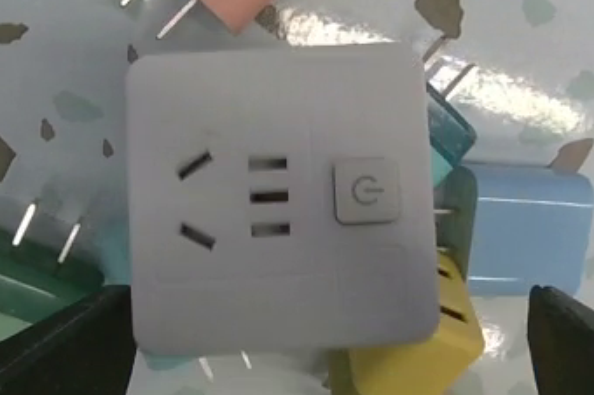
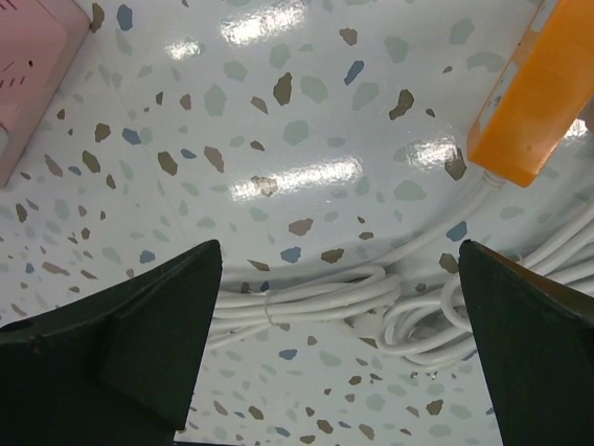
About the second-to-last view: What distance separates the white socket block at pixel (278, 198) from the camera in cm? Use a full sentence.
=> The estimated depth of the white socket block at pixel (278, 198) from the camera is 11.9 centimeters.
